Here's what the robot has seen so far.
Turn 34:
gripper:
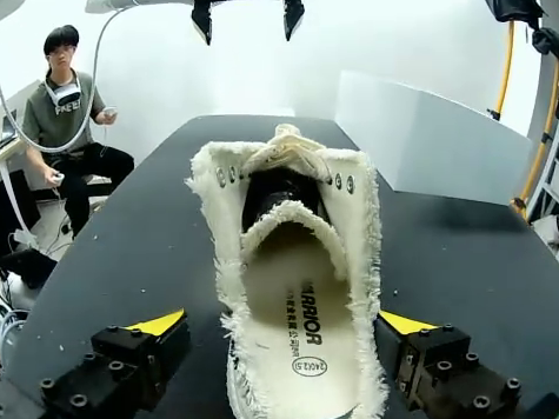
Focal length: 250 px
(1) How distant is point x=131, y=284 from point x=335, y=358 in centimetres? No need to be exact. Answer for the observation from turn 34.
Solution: 16 cm.
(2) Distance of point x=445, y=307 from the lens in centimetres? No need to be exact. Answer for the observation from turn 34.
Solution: 15 cm.
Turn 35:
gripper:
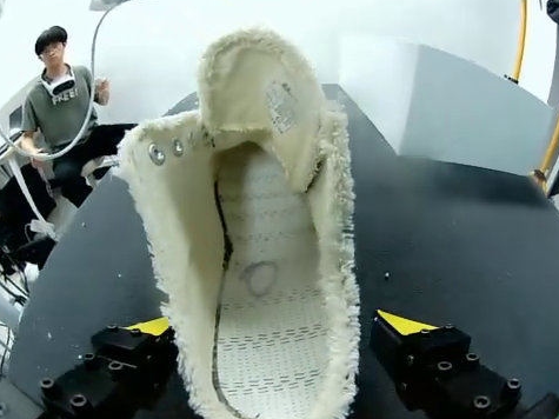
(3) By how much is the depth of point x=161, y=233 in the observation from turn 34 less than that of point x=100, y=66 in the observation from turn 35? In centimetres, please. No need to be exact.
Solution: 95 cm.
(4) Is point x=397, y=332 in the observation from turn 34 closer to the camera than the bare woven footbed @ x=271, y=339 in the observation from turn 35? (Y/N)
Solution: Y.
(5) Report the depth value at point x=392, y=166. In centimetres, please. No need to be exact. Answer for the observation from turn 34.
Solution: 32 cm.
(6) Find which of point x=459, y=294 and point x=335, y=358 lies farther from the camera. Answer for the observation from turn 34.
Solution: Point x=459, y=294.
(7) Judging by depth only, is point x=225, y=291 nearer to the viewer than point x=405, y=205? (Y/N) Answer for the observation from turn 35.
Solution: Y.
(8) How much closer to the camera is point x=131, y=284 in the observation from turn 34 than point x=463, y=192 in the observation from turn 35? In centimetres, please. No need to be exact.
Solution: 6 cm.
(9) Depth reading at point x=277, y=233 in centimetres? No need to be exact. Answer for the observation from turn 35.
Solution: 17 cm.
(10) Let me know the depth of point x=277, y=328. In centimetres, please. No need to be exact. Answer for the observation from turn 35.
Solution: 12 cm.
